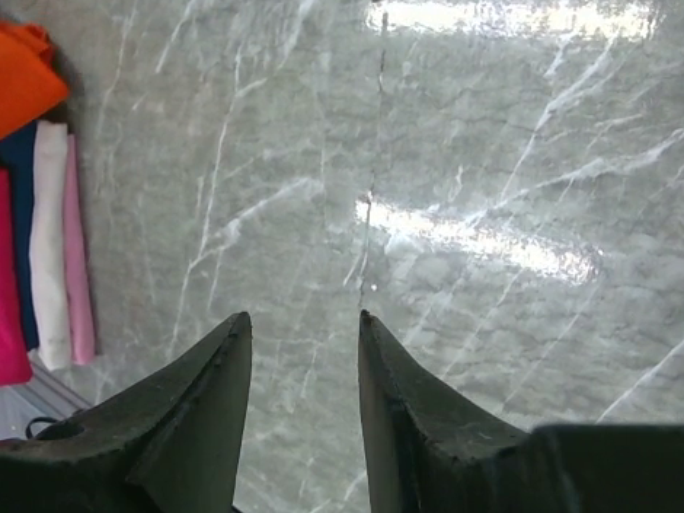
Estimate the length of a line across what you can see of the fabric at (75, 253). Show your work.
Actual size ≈ 21.2 cm
Edge pixels: (68, 152), (84, 363)
Size in pixels = √((84 − 68)² + (363 − 152)²) = 212 px
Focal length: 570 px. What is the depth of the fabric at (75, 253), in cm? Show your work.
Distance = focal length × actual size ÷ size in pixels = 570 × 21.2 ÷ 212 = 57.0 cm
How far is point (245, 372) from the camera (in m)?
0.14
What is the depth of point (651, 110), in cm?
23.7
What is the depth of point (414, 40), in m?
0.29
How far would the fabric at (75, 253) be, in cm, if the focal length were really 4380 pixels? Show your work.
Distance = focal length × actual size ÷ size in pixels = 4380 × 21.2 ÷ 212 = 438.0 cm
